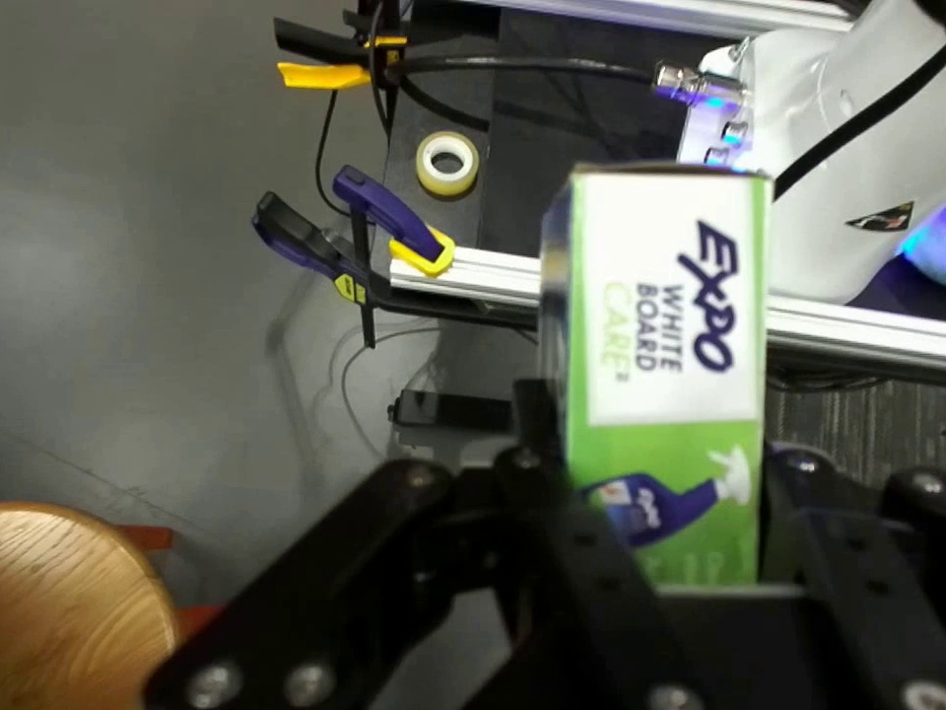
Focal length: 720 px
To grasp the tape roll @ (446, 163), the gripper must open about 2 inches.
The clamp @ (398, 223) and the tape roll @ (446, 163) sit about 5 inches from each other.
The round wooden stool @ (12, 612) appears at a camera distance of 26 inches.
